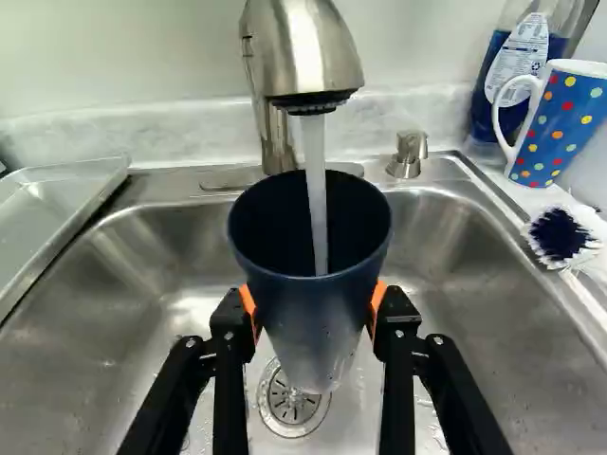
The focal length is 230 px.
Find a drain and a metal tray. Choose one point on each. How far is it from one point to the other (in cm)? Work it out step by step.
Drain: pixel (293, 403), depth ~ 33.8 cm
Metal tray: pixel (57, 204), depth ~ 34.1 cm
Difference across the image ~ 47.7 cm
Depth difference = 34.1 - 33.8 = 0.3 cm
Distance = sqrt(difference across the image**2 + depth difference**2) = sqrt(47.7**2 + 0.3**2) = 47.7 cm
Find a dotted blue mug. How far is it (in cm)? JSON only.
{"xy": [559, 122], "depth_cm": 25.8}
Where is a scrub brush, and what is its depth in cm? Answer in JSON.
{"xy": [561, 235], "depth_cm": 21.1}
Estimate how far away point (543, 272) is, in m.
0.226
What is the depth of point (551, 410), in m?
0.199
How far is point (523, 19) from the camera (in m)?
0.265
